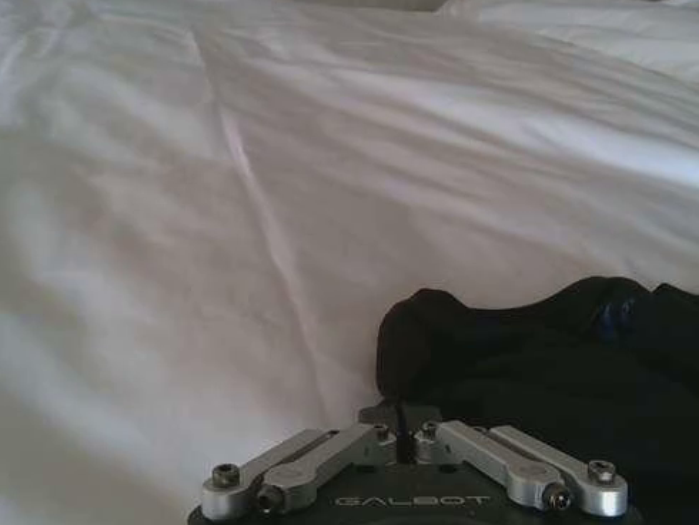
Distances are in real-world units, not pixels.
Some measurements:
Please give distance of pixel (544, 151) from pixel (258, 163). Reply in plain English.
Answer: ~26.5 centimetres
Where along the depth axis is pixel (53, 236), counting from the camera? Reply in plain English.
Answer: Somewhere near 32.0 centimetres.
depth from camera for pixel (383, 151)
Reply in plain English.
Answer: 48.2 centimetres.
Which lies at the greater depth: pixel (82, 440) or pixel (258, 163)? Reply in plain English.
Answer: Looks like pixel (258, 163).
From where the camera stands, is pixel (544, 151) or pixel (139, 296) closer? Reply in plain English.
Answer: Pixel (139, 296) is nearer the lens.
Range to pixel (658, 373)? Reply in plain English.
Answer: 24.7 centimetres from the camera.
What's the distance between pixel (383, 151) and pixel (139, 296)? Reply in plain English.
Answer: I get 26.8 centimetres.
